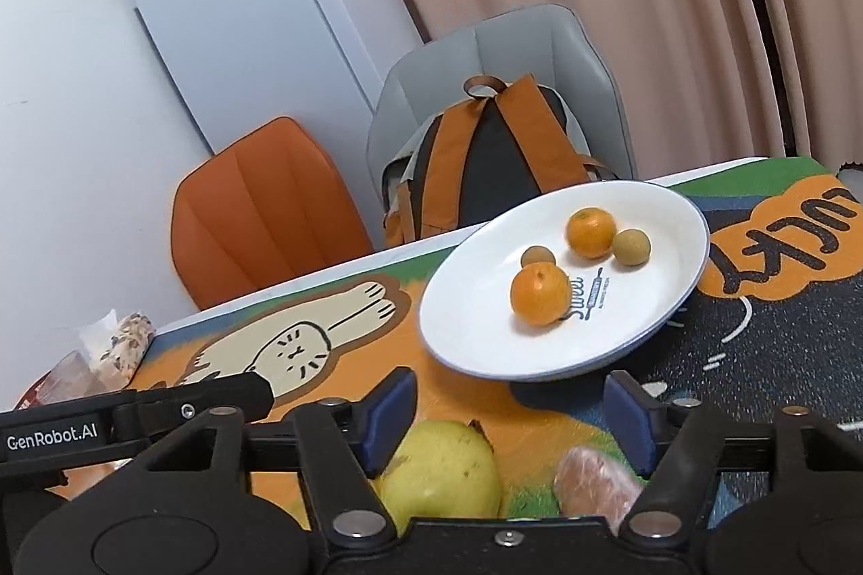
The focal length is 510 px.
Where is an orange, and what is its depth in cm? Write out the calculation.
Location: (540, 291)
Edges: (540, 262), (540, 326)
Apparent span = 326 − 262 = 64 px
Physical span ≈ 4.2 cm
Depth = focal length × physical span / apparent span = 510 × 4.2 / 64 = 33.5 cm
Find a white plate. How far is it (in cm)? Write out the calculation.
Location: (469, 328)
Edges: (428, 349), (703, 217)
Apparent span = √((703 − 428)² + (349 − 217)²) = 305 px
Physical span ≈ 19.7 cm
Depth = focal length × physical span / apparent span = 510 × 19.7 / 305 = 32.9 cm
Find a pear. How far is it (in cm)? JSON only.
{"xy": [443, 471], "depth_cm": 20.7}
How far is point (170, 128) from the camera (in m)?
1.060
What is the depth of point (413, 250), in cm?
53.3
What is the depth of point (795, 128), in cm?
138.4
